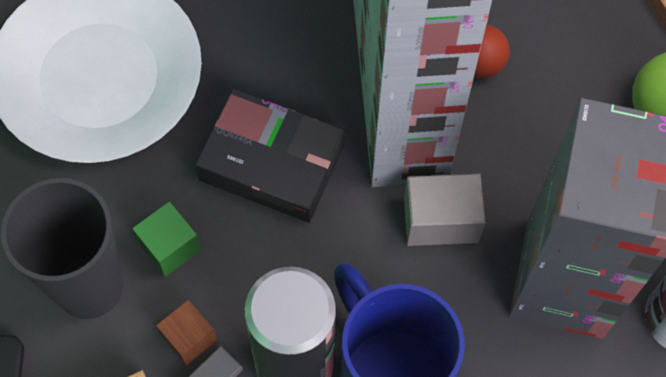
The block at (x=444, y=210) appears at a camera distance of 84 cm.
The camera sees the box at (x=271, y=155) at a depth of 87 cm.
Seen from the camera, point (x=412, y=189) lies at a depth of 85 cm.
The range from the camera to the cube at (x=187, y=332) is 82 cm.
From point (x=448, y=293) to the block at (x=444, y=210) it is 6 cm.
